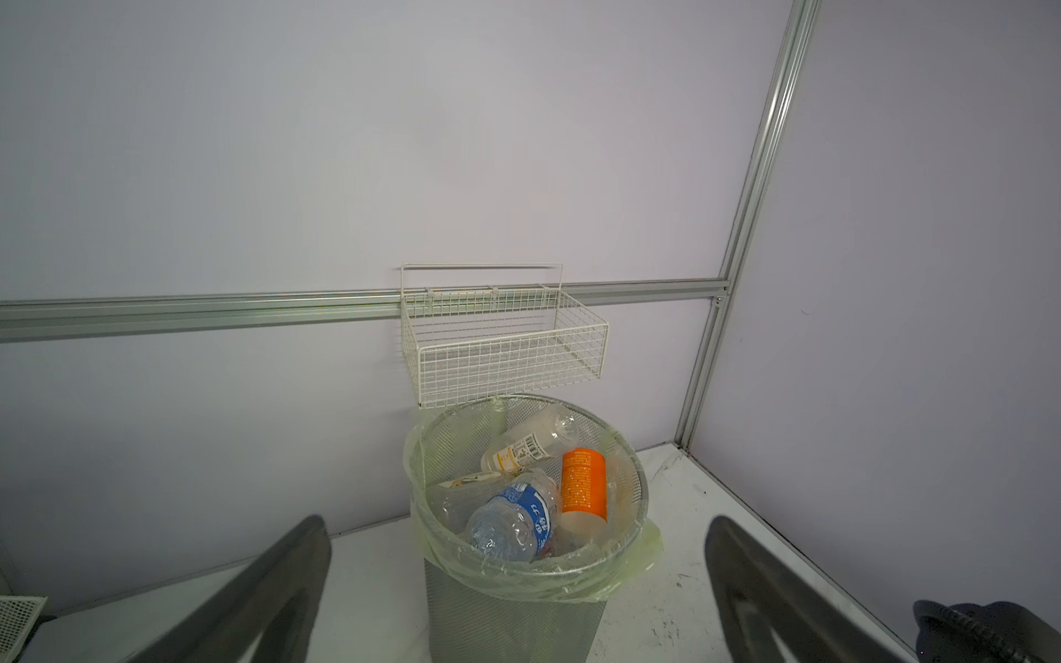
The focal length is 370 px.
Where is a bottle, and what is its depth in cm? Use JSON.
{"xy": [547, 436], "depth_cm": 47.3}
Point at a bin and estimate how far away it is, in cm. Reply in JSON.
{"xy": [506, 611], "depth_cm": 33.7}
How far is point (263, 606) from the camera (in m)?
0.071
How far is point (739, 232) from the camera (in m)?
0.791
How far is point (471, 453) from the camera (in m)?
0.523
